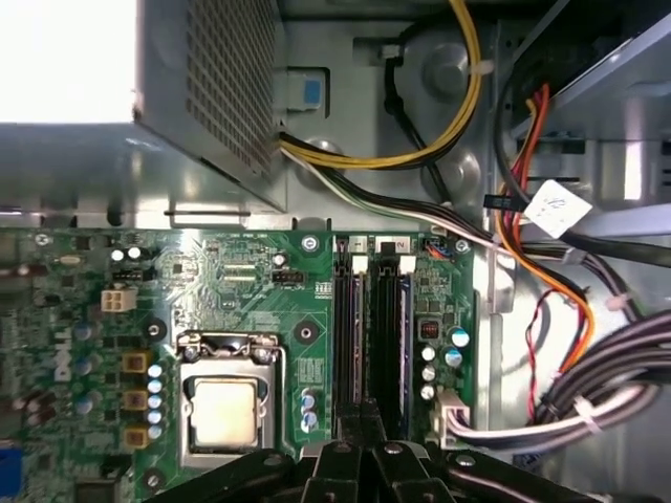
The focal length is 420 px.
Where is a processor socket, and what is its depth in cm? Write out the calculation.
Position in the image: (226, 410)
Edge pixels: (223, 378), (223, 449)
Size in the image = 449 - 378 = 71 px
Real size ≈ 3.4 cm
Distance from the camera = focal length × real size / size in the image = 420 × 3.4 / 71 = 20.1 cm
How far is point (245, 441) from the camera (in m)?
0.197
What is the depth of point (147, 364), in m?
0.197
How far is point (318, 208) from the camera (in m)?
0.210
